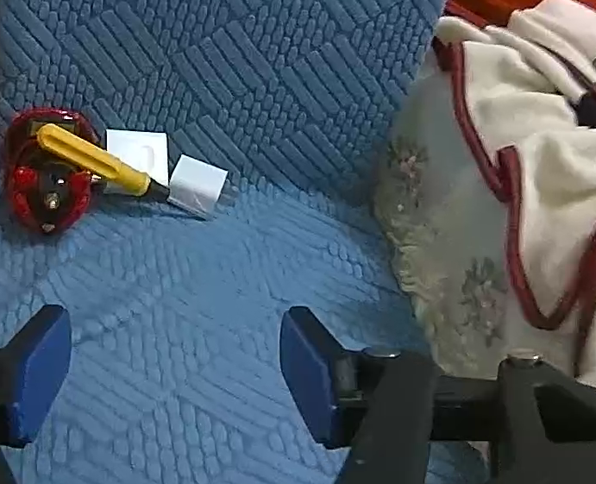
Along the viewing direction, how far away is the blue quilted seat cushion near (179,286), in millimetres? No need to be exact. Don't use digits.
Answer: five hundred millimetres
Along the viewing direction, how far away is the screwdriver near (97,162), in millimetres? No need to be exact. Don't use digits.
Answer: four hundred eighty-nine millimetres
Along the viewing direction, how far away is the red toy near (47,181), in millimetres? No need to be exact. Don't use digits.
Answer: four hundred fifty-two millimetres
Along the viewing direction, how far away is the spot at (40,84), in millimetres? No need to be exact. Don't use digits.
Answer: four hundred ninety-three millimetres
